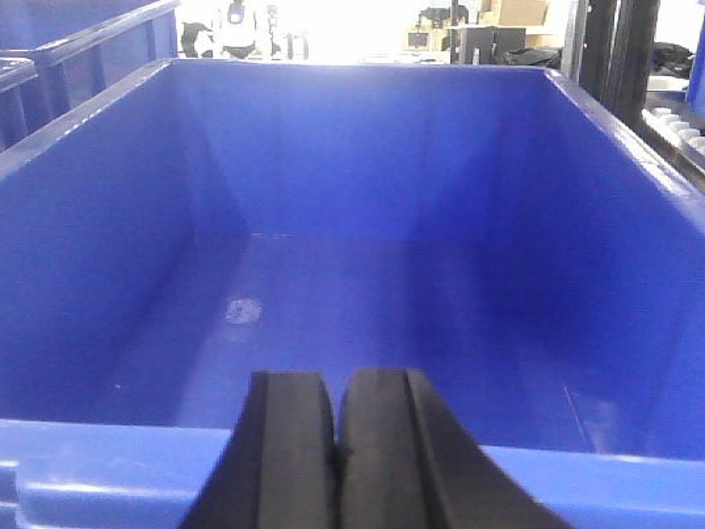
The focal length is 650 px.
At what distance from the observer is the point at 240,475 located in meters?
0.085

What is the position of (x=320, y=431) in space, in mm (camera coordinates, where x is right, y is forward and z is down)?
(-4, 93, 24)

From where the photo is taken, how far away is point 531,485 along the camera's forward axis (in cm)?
15.1

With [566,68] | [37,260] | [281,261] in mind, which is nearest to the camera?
[37,260]

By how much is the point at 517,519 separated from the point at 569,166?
42.3cm

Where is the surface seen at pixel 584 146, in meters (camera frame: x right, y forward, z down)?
(0.154, 0.434, -0.078)

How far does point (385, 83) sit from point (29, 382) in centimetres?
37.2

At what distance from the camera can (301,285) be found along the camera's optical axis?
54.8 centimetres

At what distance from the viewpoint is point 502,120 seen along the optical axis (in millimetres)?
574

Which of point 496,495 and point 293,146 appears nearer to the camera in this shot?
point 496,495

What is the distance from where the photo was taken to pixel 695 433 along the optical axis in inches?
11.10

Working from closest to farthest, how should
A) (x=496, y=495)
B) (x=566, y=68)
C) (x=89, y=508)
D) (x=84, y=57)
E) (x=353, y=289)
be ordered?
(x=496, y=495)
(x=89, y=508)
(x=353, y=289)
(x=84, y=57)
(x=566, y=68)

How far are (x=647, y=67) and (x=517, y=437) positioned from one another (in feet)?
2.150

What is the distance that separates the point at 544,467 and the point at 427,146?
465mm

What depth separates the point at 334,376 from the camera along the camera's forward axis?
0.444m

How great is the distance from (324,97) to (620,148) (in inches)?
10.88

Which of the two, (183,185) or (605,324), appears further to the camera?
(183,185)

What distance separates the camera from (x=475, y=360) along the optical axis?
1.521ft

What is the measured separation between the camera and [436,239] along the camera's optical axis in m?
0.626

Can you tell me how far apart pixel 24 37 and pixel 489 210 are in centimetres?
77.9

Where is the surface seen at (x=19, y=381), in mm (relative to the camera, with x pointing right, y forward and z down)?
(-169, 332, 59)

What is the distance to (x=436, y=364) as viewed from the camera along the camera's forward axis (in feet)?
1.504

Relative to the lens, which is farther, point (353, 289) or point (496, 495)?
point (353, 289)
